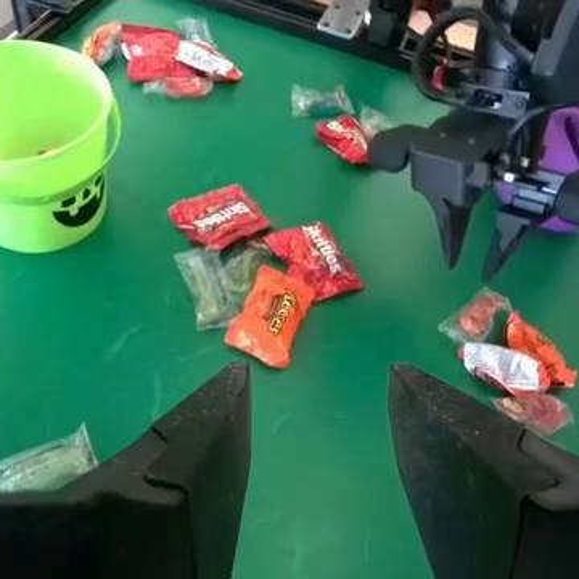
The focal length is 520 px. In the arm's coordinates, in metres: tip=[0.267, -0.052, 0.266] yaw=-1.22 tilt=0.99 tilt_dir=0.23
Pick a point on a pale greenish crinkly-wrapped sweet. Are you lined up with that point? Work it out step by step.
Pale greenish crinkly-wrapped sweet: pixel (39, 468)
Going straight down, the gripper lands at: (216, 576)
Gap right in the image ≈ -0.122 m
Gap up in the image ≈ 0.060 m
Image right, in the arm's axes = (cos(yaw), sin(yaw)) = (cos(-1.22), sin(-1.22)) = (0.344, -0.939)
Image up, in the arm's axes = (-sin(yaw), cos(yaw)) = (0.939, 0.344)
Move = gap right · image right + gap up · image up = -0.122 · (0.344, -0.939) + 0.060 · (0.939, 0.344) = (0.014, 0.135) m
Goal = tip + move = (0.267, -0.052) + (0.014, 0.135) = (0.281, 0.083) m
Distance to move = √(0.014² + 0.135²) = 0.136 m
Lined up (within 0.02 m)? 0.136 ≥ 0.02, so no
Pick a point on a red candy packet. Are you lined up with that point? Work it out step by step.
Red candy packet: pixel (217, 217)
Going straight down, the gripper lands at: (216, 576)
Gap right in the image ≈ -0.020 m
Gap up in the image ≈ 0.293 m
Image right, in the arm's axes = (cos(yaw), sin(yaw)) = (cos(-1.22), sin(-1.22)) = (0.344, -0.939)
Image up, in the arm's axes = (-sin(yaw), cos(yaw)) = (0.939, 0.344)
Move = gap right · image right + gap up · image up = -0.020 · (0.344, -0.939) + 0.293 · (0.939, 0.344) = (0.268, 0.120) m
Goal = tip + move = (0.267, -0.052) + (0.268, 0.120) = (0.535, 0.068) m
Distance to move = √(0.268² + 0.120²) = 0.294 m
Lined up (within 0.02 m)? 0.294 ≥ 0.02, so no
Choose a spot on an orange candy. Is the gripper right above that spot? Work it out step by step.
Orange candy: pixel (264, 327)
Going straight down, the gripper lands at: (216, 576)
Gap right in the image ≈ 0.025 m
Gap up in the image ≈ 0.174 m
Image right, in the arm's axes = (cos(yaw), sin(yaw)) = (cos(-1.22), sin(-1.22)) = (0.344, -0.939)
Image up, in the arm's axes = (-sin(yaw), cos(yaw)) = (0.939, 0.344)
Move = gap right · image right + gap up · image up = 0.025 · (0.344, -0.939) + 0.174 · (0.939, 0.344) = (0.172, 0.036) m
Goal = tip + move = (0.267, -0.052) + (0.172, 0.036) = (0.439, -0.016) m
Distance to move = √(0.172² + 0.036²) = 0.176 m
Lined up (within 0.02 m)? 0.176 ≥ 0.02, so no
